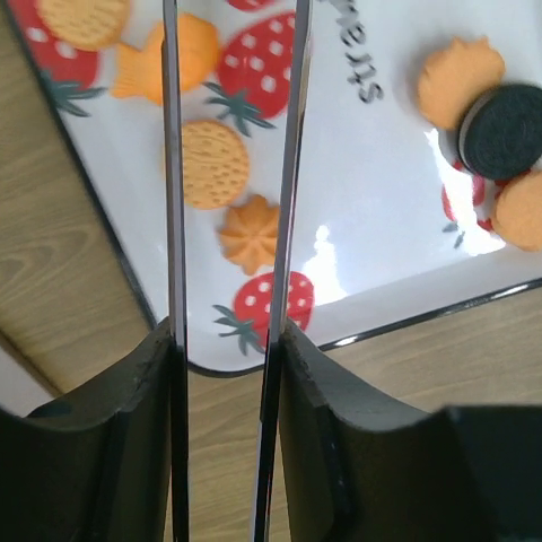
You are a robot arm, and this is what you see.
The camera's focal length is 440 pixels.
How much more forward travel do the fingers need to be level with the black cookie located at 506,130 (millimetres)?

I'd say 104 mm.

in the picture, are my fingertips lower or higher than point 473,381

The fingertips are higher in the picture.

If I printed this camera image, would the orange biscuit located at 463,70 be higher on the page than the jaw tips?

Yes.

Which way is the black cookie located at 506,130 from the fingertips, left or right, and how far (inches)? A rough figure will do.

That's 5 in to the right.

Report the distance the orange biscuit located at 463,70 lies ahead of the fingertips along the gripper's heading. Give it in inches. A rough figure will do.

The orange biscuit located at 463,70: 5 in.

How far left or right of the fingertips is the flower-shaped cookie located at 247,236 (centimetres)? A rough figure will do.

Something like 1 cm to the right.

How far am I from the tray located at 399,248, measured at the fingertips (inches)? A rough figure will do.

It's 6 in.

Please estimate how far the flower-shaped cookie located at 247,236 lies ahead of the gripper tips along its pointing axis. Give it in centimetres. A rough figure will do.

The flower-shaped cookie located at 247,236 is 9 cm ahead.

